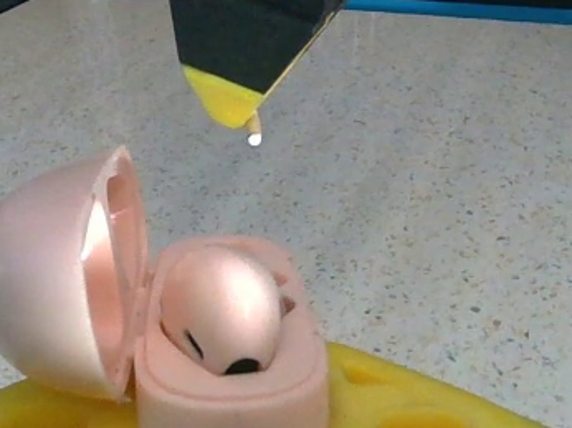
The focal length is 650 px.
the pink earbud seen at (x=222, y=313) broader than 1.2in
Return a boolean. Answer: False
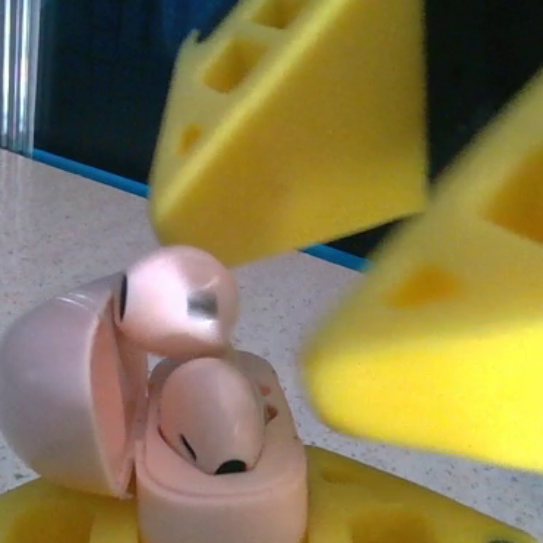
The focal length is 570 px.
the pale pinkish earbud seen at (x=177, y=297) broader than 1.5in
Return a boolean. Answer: False
